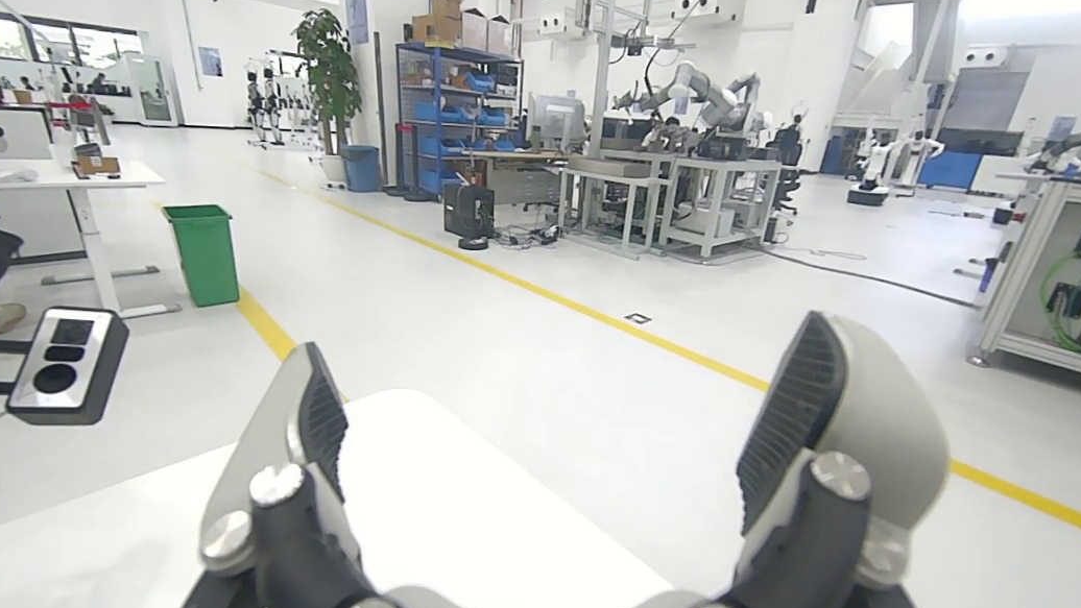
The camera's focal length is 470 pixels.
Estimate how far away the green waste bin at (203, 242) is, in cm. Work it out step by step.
Real span ≈ 49.1 cm
Edges: (195, 205), (207, 306)
Apparent span = √((207 − 195)² + (306 − 205)²) = 102 px
Depth = focal length × real span / apparent span = 470 × 49.1 / 102 = 226.2 cm
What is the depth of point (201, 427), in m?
1.526
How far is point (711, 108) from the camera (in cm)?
360.3
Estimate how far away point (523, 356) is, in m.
2.167
